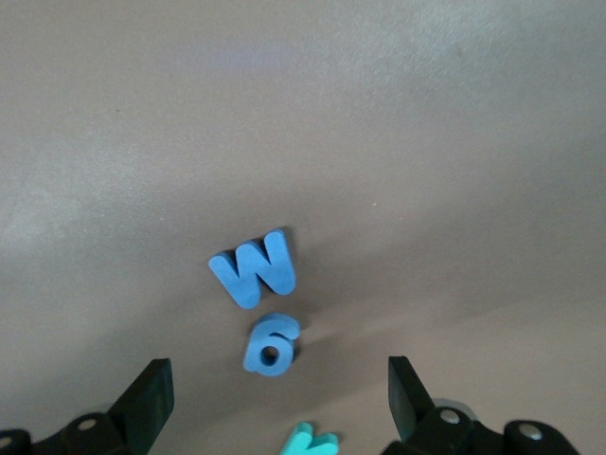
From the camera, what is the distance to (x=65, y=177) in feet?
0.574

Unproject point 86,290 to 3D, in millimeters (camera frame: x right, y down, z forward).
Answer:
(-113, 32, 189)

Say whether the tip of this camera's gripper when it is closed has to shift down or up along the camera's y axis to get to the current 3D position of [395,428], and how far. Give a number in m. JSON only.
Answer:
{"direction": "down", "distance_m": 0.054}

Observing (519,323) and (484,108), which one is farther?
(519,323)

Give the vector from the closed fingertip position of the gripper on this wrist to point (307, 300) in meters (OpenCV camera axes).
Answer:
(0.012, -0.023, 0.025)

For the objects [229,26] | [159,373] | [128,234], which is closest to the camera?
[159,373]

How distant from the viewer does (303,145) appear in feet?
0.560

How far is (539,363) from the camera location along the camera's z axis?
0.196m

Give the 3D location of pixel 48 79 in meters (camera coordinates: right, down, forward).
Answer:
(-0.116, -0.068, 0.165)

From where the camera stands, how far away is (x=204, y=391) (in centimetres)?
20.2

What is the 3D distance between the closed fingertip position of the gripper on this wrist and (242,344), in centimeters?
3.9

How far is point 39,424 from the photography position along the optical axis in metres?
0.208

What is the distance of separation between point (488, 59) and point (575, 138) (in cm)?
5.6

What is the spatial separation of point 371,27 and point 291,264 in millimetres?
113

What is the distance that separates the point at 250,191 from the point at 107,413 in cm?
10.4

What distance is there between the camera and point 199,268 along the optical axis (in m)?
0.185

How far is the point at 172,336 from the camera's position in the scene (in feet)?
0.638

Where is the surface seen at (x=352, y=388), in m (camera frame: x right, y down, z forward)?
(0.026, 0.088, 0.201)

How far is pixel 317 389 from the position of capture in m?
0.201

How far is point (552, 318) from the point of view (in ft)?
0.623

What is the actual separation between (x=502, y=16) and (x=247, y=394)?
0.731 feet

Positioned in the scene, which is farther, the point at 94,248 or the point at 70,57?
the point at 94,248

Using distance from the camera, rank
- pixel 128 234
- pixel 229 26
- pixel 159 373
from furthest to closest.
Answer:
1. pixel 128 234
2. pixel 229 26
3. pixel 159 373

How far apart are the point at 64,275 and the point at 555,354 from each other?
0.858 feet

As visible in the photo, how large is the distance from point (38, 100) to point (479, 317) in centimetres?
23.9

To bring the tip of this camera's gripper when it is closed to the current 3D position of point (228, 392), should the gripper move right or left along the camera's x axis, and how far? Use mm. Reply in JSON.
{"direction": "left", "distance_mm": 31}
